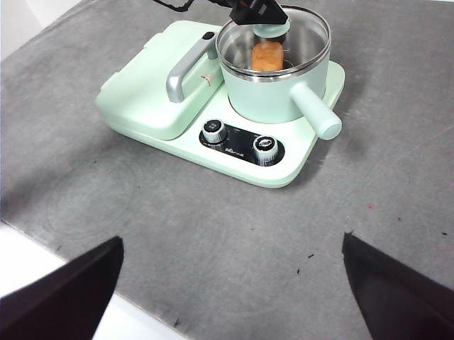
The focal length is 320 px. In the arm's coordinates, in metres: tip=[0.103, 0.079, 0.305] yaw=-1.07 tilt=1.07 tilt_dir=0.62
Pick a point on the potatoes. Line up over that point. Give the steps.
Potatoes: at (267, 56)
Where the gripper would land: below the image
Offset right in the image ≈ 0.018 m
Offset up in the image ≈ 0.338 m
Image right, in the arm's axes = (cos(yaw), sin(yaw)) = (cos(-1.07), sin(-1.07)) = (0.480, -0.877)
Image up, in the arm's axes = (-sin(yaw), cos(yaw)) = (0.877, 0.480)
Move = offset right * image right + offset up * image up = 0.018 * (0.480, -0.877) + 0.338 * (0.877, 0.480) = (0.305, 0.146) m
New position = tip + move = (0.103, 0.079) + (0.305, 0.146) = (0.408, 0.225) m
Distance to move = sqrt(0.305^2 + 0.146^2) = 0.338 m
Lined up before moving (within 0.02 m)? 0.338 >= 0.02, so no
